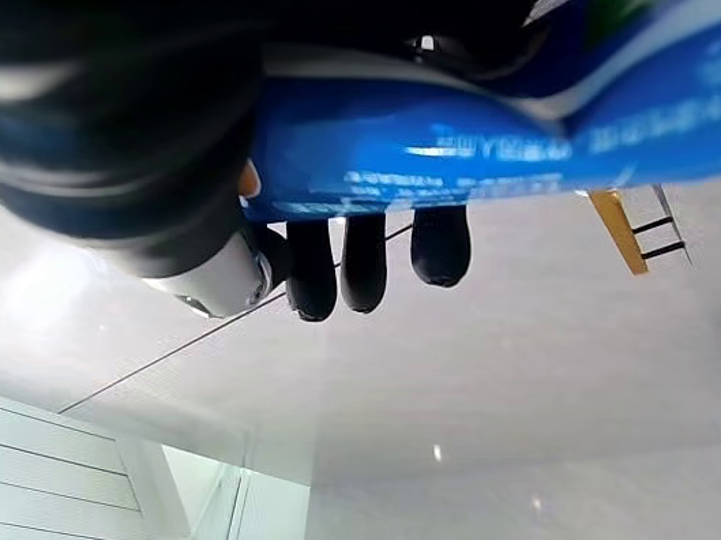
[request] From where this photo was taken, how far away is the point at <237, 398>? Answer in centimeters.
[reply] 91.5 cm
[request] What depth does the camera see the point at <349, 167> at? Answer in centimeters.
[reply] 7.3 cm
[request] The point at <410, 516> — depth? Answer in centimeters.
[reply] 121.8 cm
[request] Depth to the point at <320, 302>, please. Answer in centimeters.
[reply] 14.9 cm
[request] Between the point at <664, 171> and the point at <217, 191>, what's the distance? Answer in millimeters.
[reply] 71 mm
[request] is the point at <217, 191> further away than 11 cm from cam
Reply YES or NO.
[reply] NO
